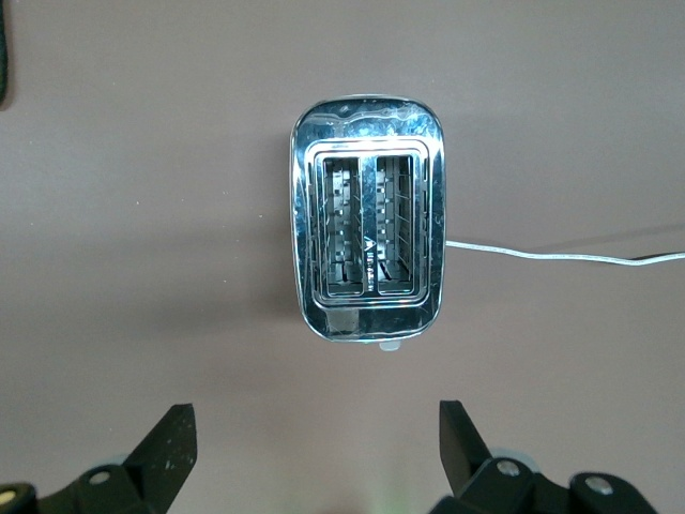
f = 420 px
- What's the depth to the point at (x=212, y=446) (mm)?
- 657 mm
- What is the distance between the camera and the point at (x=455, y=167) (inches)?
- 22.8 in
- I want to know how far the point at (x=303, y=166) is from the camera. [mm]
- 401 mm
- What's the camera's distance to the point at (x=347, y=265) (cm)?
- 50.8 cm
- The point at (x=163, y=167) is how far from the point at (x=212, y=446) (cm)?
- 43.5 cm
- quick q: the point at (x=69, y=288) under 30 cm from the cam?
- No
